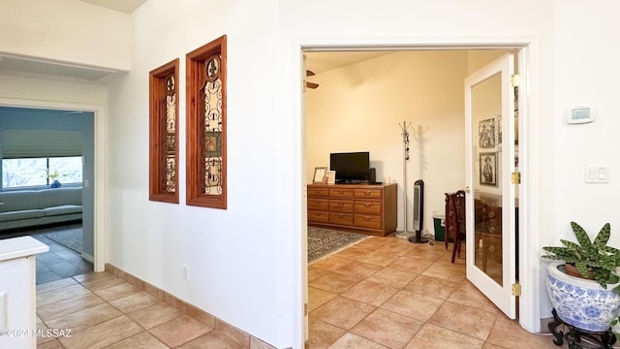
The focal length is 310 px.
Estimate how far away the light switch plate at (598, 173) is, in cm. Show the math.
Opposite edges: (584, 175), (609, 175)
True size: about 16.5 cm
Size in the image = 609 - 584 = 25 px
Distance = focal length * true size / size in the image = 310 * 16.5 / 25 = 204.6 cm
